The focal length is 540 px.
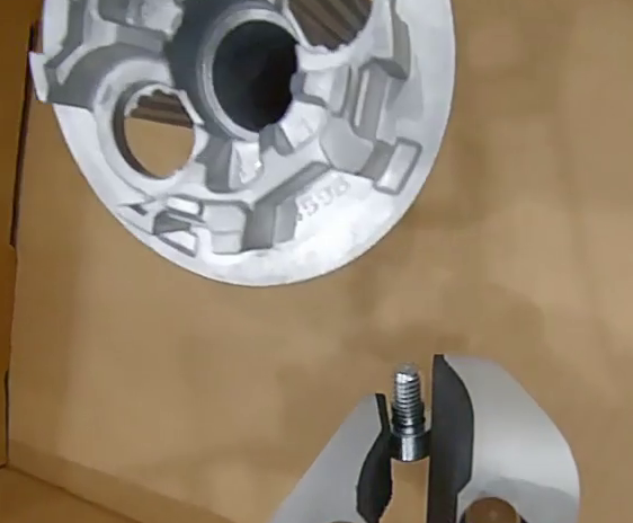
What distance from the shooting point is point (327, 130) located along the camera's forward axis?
73 millimetres

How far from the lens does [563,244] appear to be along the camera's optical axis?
0.12m

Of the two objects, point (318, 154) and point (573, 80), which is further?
point (573, 80)

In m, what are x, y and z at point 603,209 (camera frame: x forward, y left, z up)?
(0.117, -0.065, 0.013)

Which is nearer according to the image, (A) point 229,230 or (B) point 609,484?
(A) point 229,230

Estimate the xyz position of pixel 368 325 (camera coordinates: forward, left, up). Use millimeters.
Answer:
(140, -13, -17)

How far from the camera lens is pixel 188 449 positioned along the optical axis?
0.546 feet

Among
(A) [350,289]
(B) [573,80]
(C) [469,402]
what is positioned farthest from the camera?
(A) [350,289]

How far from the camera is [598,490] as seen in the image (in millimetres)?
125

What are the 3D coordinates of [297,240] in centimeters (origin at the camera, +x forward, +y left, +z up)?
(8.2, 0.3, 0.2)

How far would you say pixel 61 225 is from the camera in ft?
0.54

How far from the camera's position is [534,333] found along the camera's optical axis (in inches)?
4.94

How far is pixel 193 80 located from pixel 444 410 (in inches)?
2.86

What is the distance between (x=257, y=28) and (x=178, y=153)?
2.69 inches

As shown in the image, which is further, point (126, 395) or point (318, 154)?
point (126, 395)

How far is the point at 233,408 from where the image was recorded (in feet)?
0.52

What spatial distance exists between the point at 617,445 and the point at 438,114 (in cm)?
10.2

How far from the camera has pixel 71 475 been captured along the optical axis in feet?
0.60

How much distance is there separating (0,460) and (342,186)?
0.543 feet

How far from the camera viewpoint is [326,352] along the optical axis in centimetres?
14.6

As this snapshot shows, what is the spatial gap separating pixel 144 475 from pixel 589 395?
136 mm

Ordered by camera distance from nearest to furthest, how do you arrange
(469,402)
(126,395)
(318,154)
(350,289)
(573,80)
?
(318,154), (469,402), (573,80), (350,289), (126,395)
